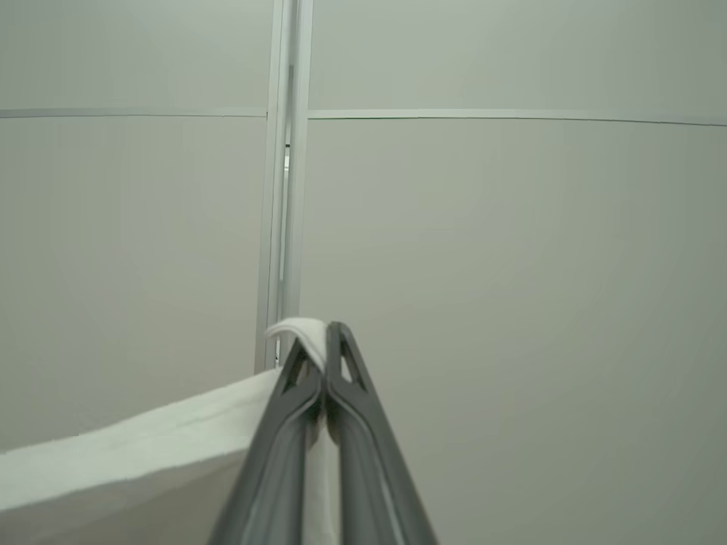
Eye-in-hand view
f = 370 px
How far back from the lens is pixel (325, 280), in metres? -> 0.662
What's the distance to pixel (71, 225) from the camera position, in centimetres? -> 63.5
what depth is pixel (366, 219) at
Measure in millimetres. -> 682
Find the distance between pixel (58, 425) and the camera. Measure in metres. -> 0.587
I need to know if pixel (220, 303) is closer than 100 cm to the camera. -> yep
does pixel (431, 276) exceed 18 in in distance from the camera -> yep
